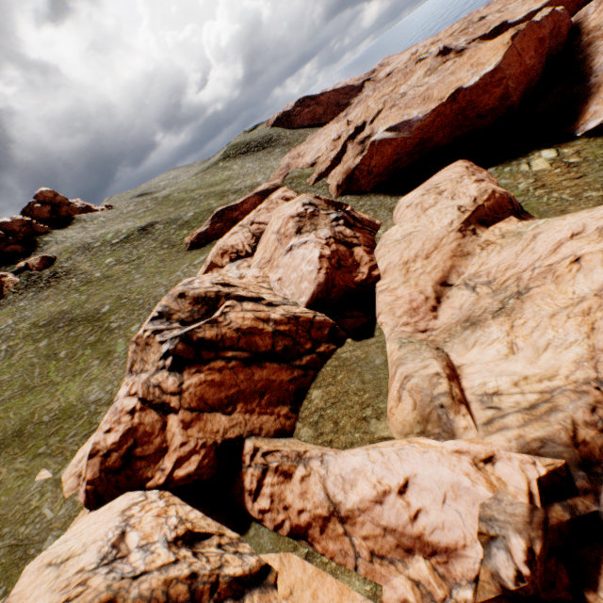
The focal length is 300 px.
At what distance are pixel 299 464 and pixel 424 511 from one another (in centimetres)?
580

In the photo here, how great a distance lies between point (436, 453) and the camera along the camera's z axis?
41.5 feet

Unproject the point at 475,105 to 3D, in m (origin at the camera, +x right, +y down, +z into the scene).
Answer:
(21.24, -24.01, 36.84)

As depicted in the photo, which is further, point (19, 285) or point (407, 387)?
point (19, 285)

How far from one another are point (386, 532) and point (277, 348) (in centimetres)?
1110

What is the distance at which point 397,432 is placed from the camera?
50.9 feet

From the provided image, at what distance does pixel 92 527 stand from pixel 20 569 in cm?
793

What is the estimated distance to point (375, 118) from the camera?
45.0 meters

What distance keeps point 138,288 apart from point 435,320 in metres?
32.8

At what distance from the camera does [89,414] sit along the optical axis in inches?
912

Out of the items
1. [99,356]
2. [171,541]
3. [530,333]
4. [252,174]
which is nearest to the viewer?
[171,541]

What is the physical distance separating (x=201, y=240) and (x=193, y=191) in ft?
81.0

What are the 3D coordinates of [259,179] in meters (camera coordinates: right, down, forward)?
(-7.66, -22.28, 55.06)

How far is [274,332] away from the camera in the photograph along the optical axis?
20.3 m

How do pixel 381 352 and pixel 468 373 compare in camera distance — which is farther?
pixel 381 352

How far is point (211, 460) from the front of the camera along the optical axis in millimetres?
15297

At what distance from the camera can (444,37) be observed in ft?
218

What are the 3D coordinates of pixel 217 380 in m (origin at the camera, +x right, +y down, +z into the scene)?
(-4.93, 4.60, 17.62)

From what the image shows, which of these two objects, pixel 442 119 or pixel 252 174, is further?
pixel 252 174

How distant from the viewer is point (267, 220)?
38.1 meters

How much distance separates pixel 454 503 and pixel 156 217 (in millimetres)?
58945

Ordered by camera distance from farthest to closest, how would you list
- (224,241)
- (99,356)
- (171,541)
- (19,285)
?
(19,285)
(224,241)
(99,356)
(171,541)

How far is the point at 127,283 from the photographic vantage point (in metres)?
38.5
